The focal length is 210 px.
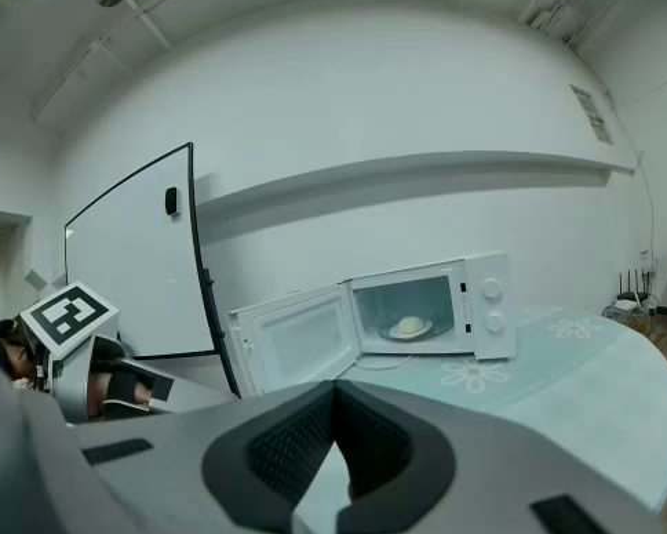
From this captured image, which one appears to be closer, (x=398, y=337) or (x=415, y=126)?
(x=398, y=337)

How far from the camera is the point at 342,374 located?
0.549m

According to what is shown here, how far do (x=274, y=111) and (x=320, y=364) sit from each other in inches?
43.79

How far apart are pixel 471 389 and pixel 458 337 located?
0.501 feet

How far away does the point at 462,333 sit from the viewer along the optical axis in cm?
46.6

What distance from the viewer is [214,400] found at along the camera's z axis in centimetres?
12.8

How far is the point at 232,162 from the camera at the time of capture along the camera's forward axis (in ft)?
2.857

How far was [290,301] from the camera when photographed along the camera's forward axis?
1.510ft

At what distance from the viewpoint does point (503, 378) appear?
1.100ft

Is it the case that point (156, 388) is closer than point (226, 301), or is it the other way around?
point (156, 388)

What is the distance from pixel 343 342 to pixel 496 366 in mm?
411

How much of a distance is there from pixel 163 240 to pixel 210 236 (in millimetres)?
289

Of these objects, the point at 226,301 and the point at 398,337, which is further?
the point at 226,301

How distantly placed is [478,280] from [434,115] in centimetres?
91.8

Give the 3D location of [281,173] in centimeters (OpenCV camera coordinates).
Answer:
(-22.6, -41.4, 86.1)

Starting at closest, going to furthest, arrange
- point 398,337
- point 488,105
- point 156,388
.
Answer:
point 156,388 < point 398,337 < point 488,105

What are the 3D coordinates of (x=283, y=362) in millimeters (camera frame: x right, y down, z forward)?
(-111, 209, 426)

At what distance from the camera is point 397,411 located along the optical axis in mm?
69

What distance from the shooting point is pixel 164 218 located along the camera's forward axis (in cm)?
73.5

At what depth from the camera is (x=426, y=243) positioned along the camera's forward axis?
0.993 m

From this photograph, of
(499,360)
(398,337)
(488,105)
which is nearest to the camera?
(499,360)

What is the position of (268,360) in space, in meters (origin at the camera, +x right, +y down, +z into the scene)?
(-0.133, 0.190, 0.390)

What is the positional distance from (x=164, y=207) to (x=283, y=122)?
2.172ft
